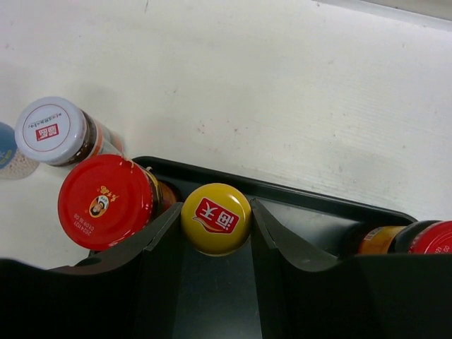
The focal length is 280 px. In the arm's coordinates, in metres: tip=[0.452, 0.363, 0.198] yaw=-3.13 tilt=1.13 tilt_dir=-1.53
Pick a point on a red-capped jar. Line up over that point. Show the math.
Red-capped jar: at (110, 197)
Going straight down, the gripper lands at: (217, 207)
Error right in the picture ≈ -0.075 m
Error up in the picture ≈ 0.013 m
Picture right, in the arm's axes = (cos(yaw), sin(yaw)) = (cos(-3.13), sin(-3.13)) = (-1.000, -0.012)
Picture up, in the arm's axes = (-sin(yaw), cos(yaw)) = (0.012, -1.000)
Move = error right × picture right + error up × picture up = -0.075 × (-1.000, -0.012) + 0.013 × (0.012, -1.000) = (0.075, -0.012) m
Goal = tip + move = (0.452, 0.363) + (0.075, -0.012) = (0.527, 0.351) m
Distance to move = √(0.075² + (-0.012)²) = 0.076 m
Lined up before moving (within 0.02 m)? 0.076 ≥ 0.02, so no
